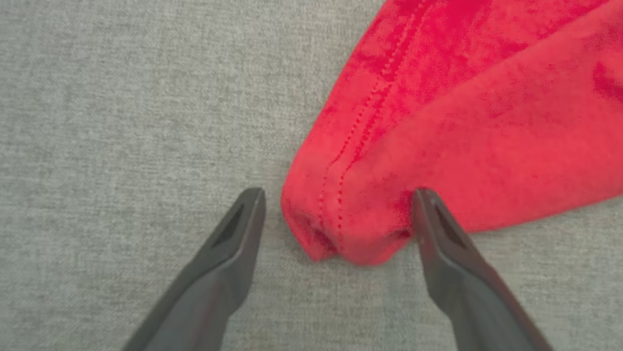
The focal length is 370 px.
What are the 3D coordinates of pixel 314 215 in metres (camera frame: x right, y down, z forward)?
(0.001, 0.011, 0.103)

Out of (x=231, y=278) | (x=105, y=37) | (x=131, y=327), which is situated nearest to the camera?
(x=231, y=278)

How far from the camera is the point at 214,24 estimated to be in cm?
13.3

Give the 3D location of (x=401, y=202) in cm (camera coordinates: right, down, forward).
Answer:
(2.8, 0.8, 11.1)

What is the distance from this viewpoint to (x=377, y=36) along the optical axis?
125 mm

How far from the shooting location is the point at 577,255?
0.392 ft

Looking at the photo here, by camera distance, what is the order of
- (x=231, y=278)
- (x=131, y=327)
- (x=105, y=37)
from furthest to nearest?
1. (x=105, y=37)
2. (x=131, y=327)
3. (x=231, y=278)

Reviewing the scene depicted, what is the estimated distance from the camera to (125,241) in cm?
11.1

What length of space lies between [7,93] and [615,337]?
0.719 ft

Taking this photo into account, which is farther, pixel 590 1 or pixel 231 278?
pixel 590 1

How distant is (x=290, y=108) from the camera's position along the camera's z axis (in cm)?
12.5

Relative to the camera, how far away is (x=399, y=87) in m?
0.122

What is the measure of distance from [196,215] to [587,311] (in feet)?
0.437

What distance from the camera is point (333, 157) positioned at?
4.43 inches

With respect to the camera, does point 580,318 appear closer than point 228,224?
No

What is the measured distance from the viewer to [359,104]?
0.120m

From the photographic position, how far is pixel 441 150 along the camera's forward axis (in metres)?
0.112

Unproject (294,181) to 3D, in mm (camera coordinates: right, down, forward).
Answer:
(-4, 1, 107)

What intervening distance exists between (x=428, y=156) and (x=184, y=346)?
0.273ft

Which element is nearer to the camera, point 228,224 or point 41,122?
point 228,224

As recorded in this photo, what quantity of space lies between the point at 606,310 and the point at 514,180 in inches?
2.24

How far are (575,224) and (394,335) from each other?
0.075 meters

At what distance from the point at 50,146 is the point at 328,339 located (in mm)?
105
